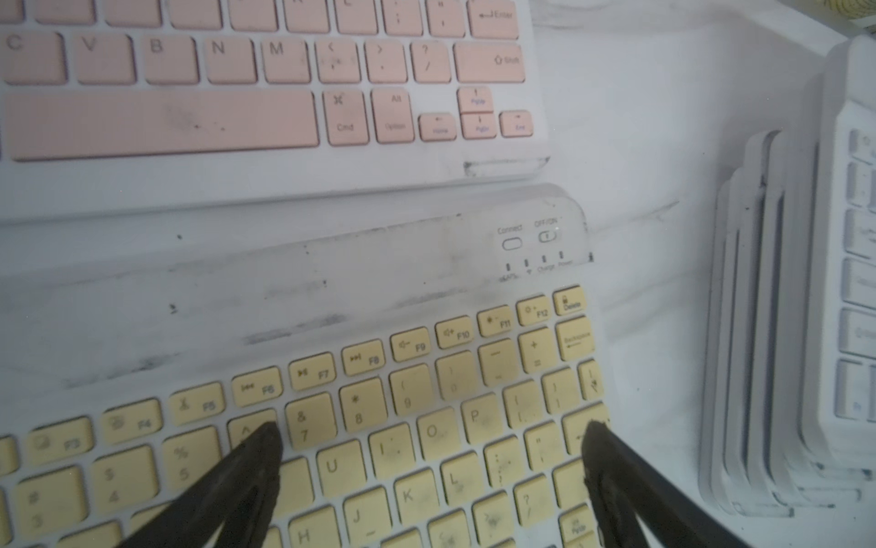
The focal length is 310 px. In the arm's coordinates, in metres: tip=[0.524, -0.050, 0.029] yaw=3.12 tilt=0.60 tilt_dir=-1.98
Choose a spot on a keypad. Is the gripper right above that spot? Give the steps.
Keypad: at (497, 360)
Spot straight below the gripper: (424, 421)
Gap right in the image ≈ 0.029 m
Gap up in the image ≈ 0.019 m
Image right, in the arm's axes = (cos(yaw), sin(yaw)) = (cos(3.12), sin(3.12)) = (-1.000, 0.022)
Image up, in the arm's axes = (-sin(yaw), cos(yaw)) = (-0.022, -1.000)
Move = gap right * image right + gap up * image up = 0.029 * (-1.000, 0.022) + 0.019 * (-0.022, -1.000) = (-0.029, -0.018) m
Goal = tip + move = (0.524, -0.050) + (-0.029, -0.018) = (0.495, -0.068) m
Distance to move = sqrt((-0.029)^2 + (-0.018)^2) = 0.034 m
Lined up (within 0.02 m)? 0.034 >= 0.02, so no
